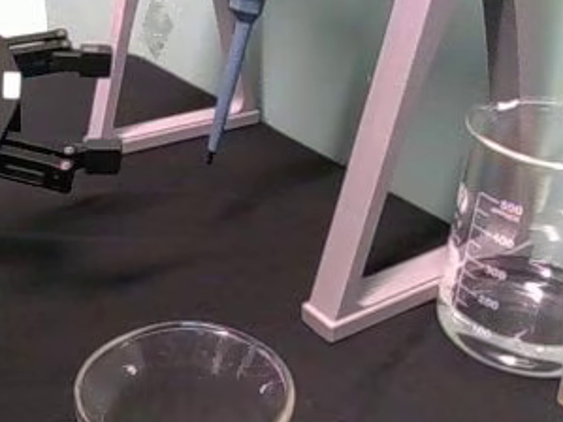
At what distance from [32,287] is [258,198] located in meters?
0.19

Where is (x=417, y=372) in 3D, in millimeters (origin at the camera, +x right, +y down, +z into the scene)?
(67, 82, 390)

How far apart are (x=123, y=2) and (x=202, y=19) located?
19.2cm

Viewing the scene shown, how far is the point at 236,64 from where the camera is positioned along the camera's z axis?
0.45 metres

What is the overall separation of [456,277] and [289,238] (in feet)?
0.44

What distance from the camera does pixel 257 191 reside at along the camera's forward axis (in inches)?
22.07

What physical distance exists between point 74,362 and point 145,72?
0.49m

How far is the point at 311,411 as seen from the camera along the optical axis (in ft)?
1.17

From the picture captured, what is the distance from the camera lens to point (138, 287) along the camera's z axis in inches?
17.13

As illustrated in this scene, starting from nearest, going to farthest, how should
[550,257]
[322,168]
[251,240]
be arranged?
[550,257] < [251,240] < [322,168]

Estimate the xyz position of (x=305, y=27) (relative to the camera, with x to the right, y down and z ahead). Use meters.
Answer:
(0.018, -0.149, 0.613)

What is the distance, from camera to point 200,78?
2.515 ft

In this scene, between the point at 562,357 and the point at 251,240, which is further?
the point at 251,240

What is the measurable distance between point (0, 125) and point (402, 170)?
1.013 feet

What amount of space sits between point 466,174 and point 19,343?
24.5 cm

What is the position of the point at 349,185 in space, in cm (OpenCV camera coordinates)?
(3.3, -1.3, 39.0)

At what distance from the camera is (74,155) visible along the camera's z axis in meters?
0.35

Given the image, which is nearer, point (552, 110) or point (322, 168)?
point (552, 110)

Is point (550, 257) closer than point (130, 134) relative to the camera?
Yes

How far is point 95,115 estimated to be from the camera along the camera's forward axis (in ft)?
1.92

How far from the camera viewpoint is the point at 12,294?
419 millimetres

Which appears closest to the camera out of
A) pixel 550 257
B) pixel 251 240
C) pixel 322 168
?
pixel 550 257

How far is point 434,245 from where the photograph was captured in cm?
50.4
